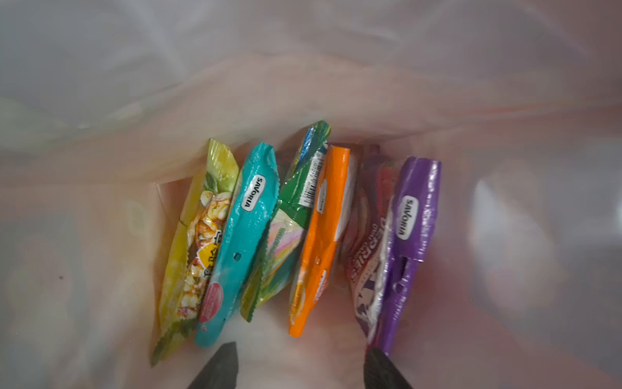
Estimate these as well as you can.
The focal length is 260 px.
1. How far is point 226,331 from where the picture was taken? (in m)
0.223
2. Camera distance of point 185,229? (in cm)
21.9
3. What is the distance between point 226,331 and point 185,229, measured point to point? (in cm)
9.2
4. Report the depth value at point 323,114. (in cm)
17.6
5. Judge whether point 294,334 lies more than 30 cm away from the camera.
No.
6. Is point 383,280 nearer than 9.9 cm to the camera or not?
No.
